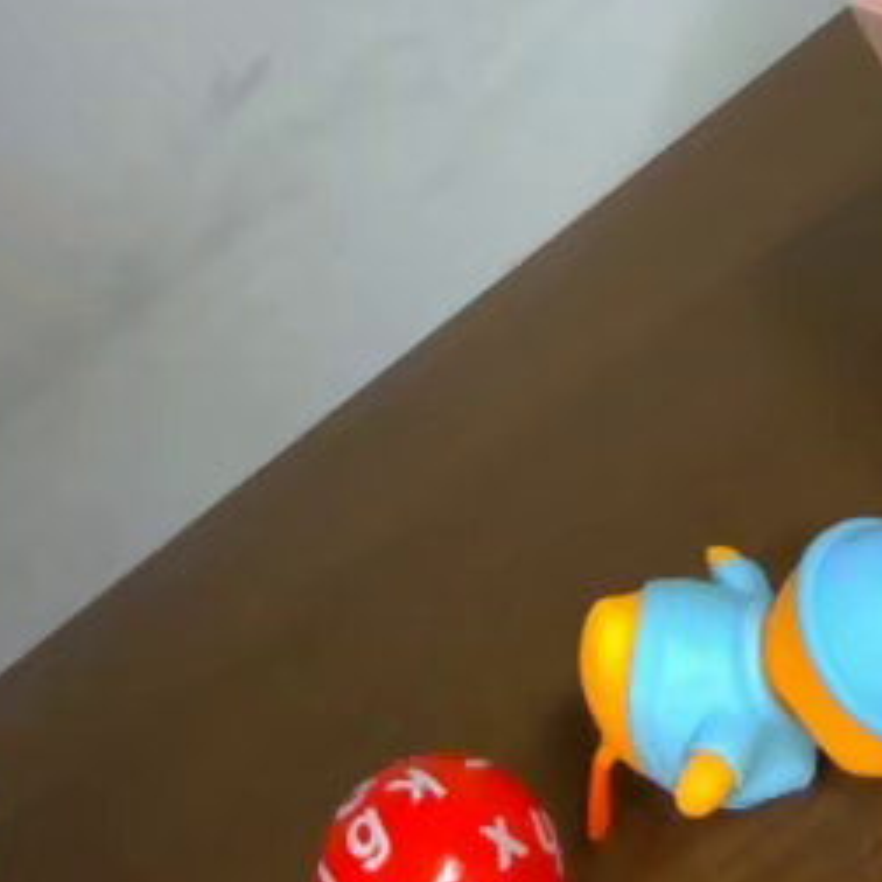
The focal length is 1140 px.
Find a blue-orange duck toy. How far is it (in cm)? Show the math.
Pixel: (743, 673)
Opposite edges: (760, 573), (804, 785)
Span in pixels = √((804 - 760)² + (785 - 573)²) = 217 px
Physical span ≈ 5.4 cm
Depth = focal length × physical span / span in pixels = 1140 × 5.4 / 217 = 28.4 cm
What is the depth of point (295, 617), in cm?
51.3
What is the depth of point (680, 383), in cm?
45.3
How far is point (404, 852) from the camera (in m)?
0.266
